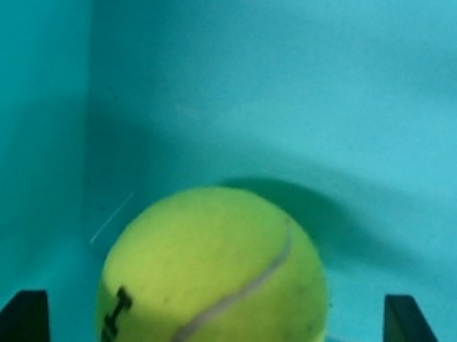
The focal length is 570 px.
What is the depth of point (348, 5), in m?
0.157
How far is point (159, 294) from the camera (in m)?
0.146
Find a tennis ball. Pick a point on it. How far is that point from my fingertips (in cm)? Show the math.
Where the fingertips would meet: at (221, 307), depth ≈ 16.4 cm
Tennis ball: at (214, 289), depth ≈ 14.6 cm
Ahead = object depth − fingertip depth = 14.6 − 16.4 = -1.8 cm
Right of the fingertips ≈ -0.1 cm
Down from the fingertips ≈ -1.1 cm
Straight-line distance = √(ahead² + right² + down²) = √((-1.8)² + (-0.1)² + (-1.1)²) = 2.1 cm
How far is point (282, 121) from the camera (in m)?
0.178
